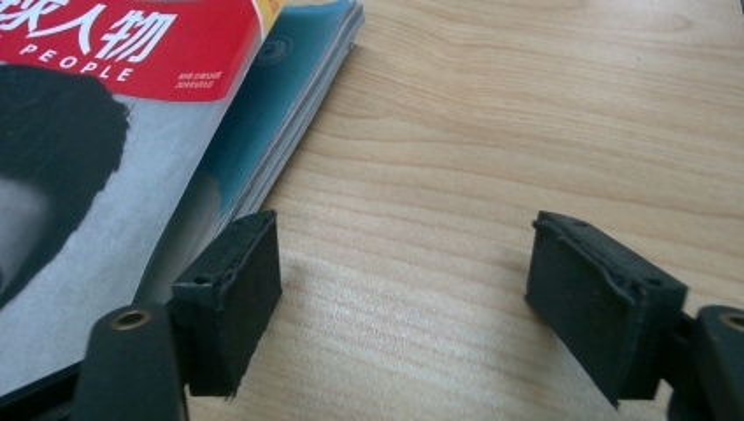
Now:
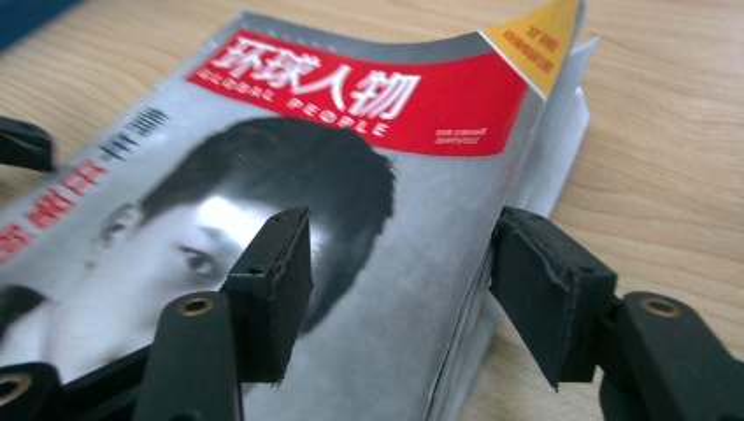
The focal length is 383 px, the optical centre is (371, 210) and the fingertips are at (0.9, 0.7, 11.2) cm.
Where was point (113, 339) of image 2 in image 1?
out of view
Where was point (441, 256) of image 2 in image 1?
[156, 210]
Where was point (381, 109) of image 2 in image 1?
[130, 52]
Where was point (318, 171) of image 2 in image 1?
[43, 124]
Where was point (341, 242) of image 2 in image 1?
[53, 200]
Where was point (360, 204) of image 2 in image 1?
[87, 160]
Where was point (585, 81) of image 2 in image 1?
[365, 12]
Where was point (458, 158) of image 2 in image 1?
[192, 104]
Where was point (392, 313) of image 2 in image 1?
[97, 276]
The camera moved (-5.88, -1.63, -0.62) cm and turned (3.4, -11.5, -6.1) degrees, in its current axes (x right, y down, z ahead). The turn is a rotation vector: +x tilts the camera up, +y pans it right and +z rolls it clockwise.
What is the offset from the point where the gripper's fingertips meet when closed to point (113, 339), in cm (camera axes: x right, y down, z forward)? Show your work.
Match in image 1: out of view, so can't triangulate
Depth by eye ≈ 12.3 cm
Right of the camera = (x - centre x) · depth / focal length = (113 - 371) · 12.3 / 383 = -8.3 cm
Down from the camera = (y - centre y) · depth / focal length = (339 - 210) · 12.3 / 383 = 4.1 cm
Offset = (right, down, depth) - fingertips = (-8.3, 4.1, 12.3) - (0.9, 0.7, 11.2) = (-9.2, 3.4, 1.1) cm
Between the fingers? no
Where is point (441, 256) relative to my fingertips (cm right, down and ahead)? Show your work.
Match in image 1: (156, 210)
Lens distortion: small
Without the rotation = (156, 210) rotated by (-3.4, 11.5, 6.1) degrees = (248, 215)
Parallax in x = 248 - 441 = -193 px
Pixels from centre = 248 - 371 = -123 px
Depth = (focal length · move right - pixels from centre · move ahead) / parallax = (383 · (-5.88) - (-123) · (-0.62)) / (-193) = (-2252.04 - 76.26) / (-193) = -2328.3 / (-193) = 12.1 cm
Right of the camera = (x - centre x) · depth / focal length = (441 - 371) · 12.1 / 383 = 2.2 cm
Down from the camera = (y - centre y) · depth / focal length = (256 - 210) · 12.1 / 383 = 1.5 cm
Offset = (right, down, depth) - fingertips = (2.2, 1.5, 12.1) - (0.9, 0.7, 11.2) = (1.3, 0.8, 0.9) cm
Between the fingers? maybe
